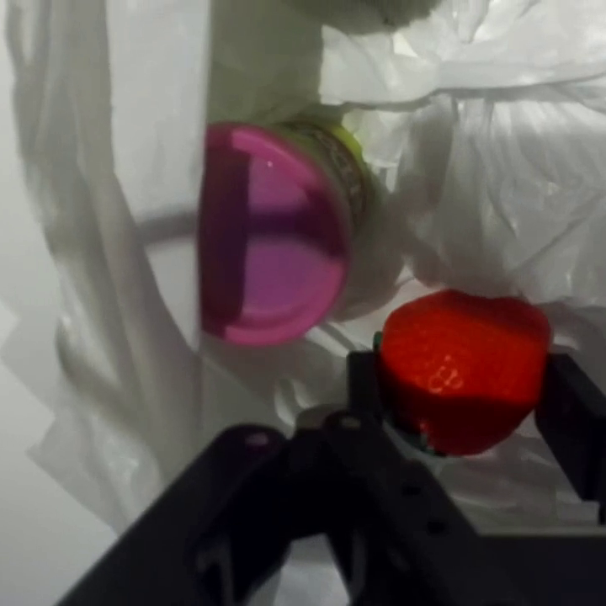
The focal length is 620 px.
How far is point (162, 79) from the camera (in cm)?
10.0
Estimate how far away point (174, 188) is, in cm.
10.9
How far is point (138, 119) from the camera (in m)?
0.104
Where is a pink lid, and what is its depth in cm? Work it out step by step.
Location: (273, 230)
Edge pixels: (270, 344), (277, 136)
Size in the image = sqrt((277 - 270)^2 + (344 - 136)^2) = 208 px
Actual size ≈ 4.5 cm
Depth = focal length * actual size / size in the image = 620 * 4.5 / 208 = 13.4 cm
